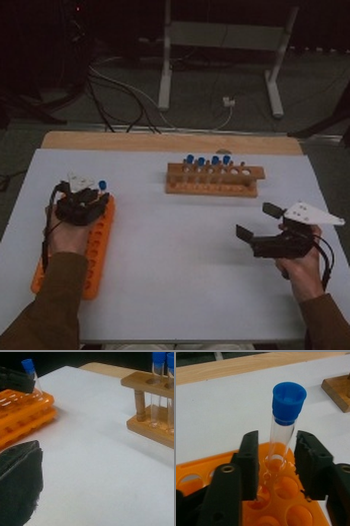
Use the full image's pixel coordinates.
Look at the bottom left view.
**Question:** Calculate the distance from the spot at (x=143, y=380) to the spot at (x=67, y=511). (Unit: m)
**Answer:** 0.188 metres

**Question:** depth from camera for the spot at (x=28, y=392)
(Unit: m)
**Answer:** 0.376 metres

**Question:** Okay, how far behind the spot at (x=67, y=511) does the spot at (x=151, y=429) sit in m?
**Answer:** 0.058 metres

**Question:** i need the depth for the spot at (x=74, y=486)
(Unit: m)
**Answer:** 0.281 metres

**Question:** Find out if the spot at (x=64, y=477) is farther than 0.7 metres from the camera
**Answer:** No

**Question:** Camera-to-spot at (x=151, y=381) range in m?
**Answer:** 0.286 metres

